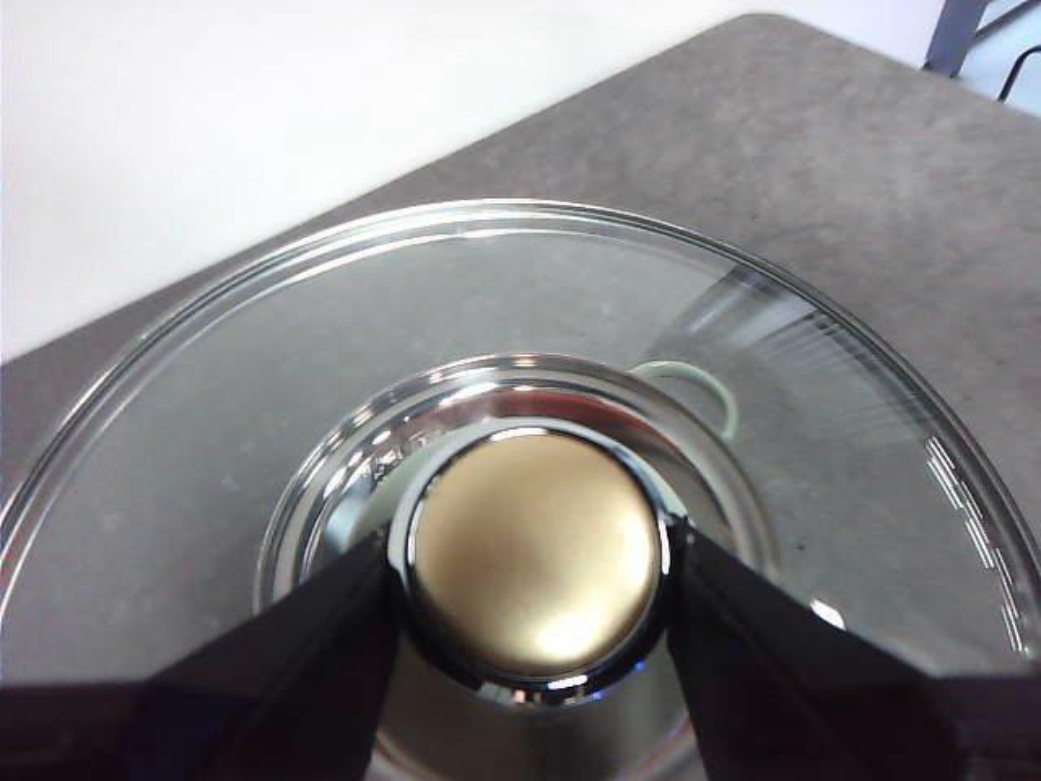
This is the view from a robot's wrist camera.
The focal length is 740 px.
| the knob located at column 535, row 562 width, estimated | 0.04 m. |
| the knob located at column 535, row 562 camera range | 0.11 m. |
